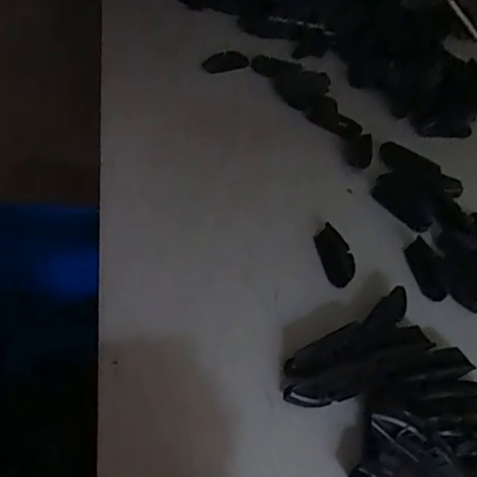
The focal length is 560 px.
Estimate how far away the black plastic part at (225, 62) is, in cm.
76.0
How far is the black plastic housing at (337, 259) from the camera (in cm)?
49.3
